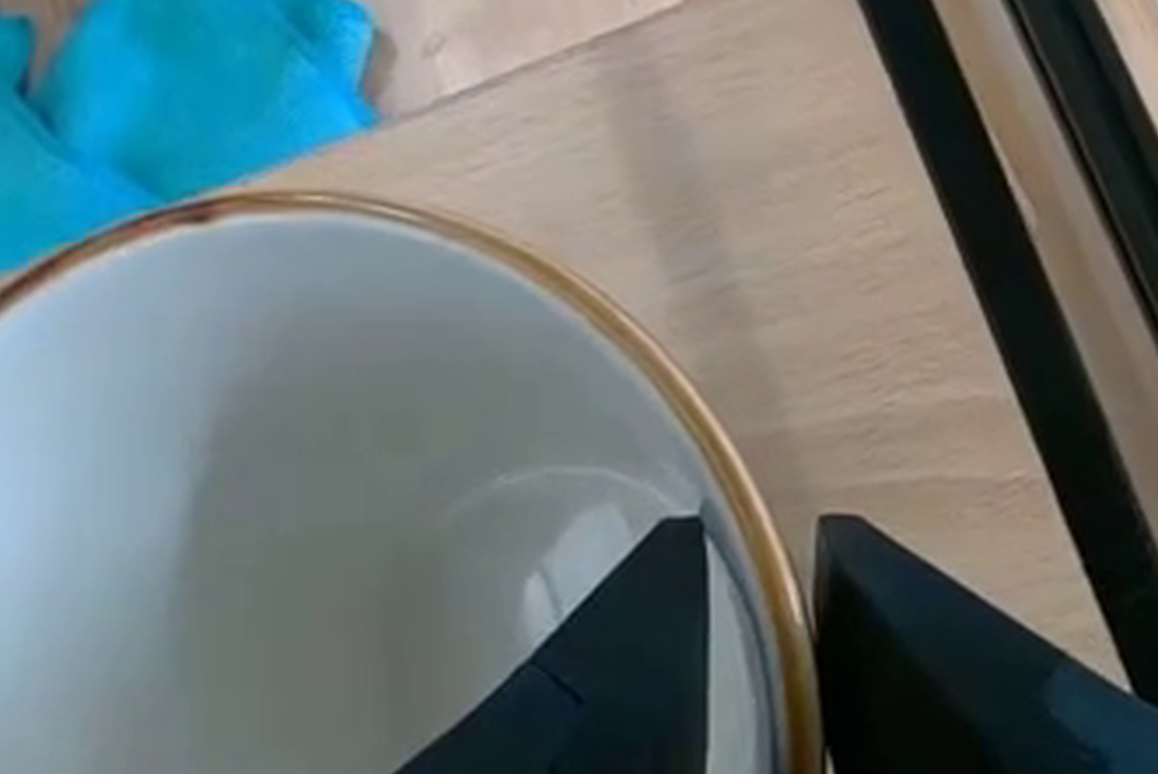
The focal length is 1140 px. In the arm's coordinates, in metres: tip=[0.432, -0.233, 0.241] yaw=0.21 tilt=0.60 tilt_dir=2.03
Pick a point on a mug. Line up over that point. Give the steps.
Mug: pixel (260, 474)
Spot straight below the gripper: (772, 565)
Offset right in the picture: about -0.058 m
Offset up in the picture: about 0.011 m
Picture right, in the arm's axes = (cos(yaw), sin(yaw)) = (cos(0.21), sin(0.21)) = (0.978, 0.208)
Picture up, in the arm's axes = (-sin(yaw), cos(yaw)) = (-0.208, 0.978)
Move = offset right * picture right + offset up * picture up = -0.058 * (0.978, 0.208) + 0.011 * (-0.208, 0.978) = (-0.059, -0.001) m
Goal = tip + move = (0.432, -0.233) + (-0.059, -0.001) = (0.373, -0.234) m
Distance to move = sqrt((-0.059)^2 + (-0.001)^2) = 0.059 m
Lined up to begin with (within 0.02 m)? 0.059 >= 0.02, so no
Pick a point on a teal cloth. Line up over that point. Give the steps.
Teal cloth: pixel (204, 71)
Spot straight below the gripper: (772, 565)
Offset right in the picture: about -0.204 m
Offset up in the picture: about 0.176 m
Picture right, in the arm's axes = (cos(yaw), sin(yaw)) = (cos(0.21), sin(0.21)) = (0.978, 0.208)
Picture up, in the arm's axes = (-sin(yaw), cos(yaw)) = (-0.208, 0.978)
Move = offset right * picture right + offset up * picture up = -0.204 * (0.978, 0.208) + 0.176 * (-0.208, 0.978) = (-0.236, 0.130) m
Goal = tip + move = (0.432, -0.233) + (-0.236, 0.130) = (0.196, -0.103) m
Distance to move = sqrt((-0.236)^2 + 0.130^2) = 0.269 m
Lined up to begin with (within 0.02 m)? 0.269 >= 0.02, so no
